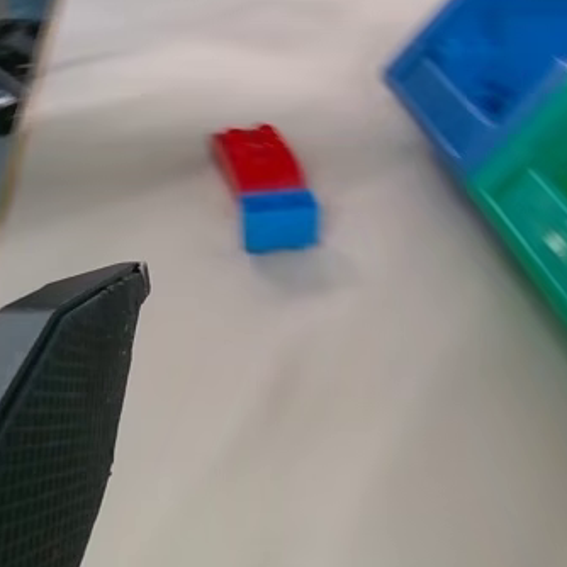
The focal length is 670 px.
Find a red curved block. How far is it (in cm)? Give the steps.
Position in the image: (258, 162)
Opposite edges: (220, 166), (294, 155)
Size in the image = √((294 - 220)² + (166 - 155)²) = 75 px
Real size ≈ 3.6 cm
Distance from the camera = focal length · real size / size in the image = 670 · 3.6 / 75 = 32.2 cm
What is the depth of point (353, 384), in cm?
22.9
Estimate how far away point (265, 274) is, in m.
0.28
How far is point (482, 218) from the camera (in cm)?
31.3
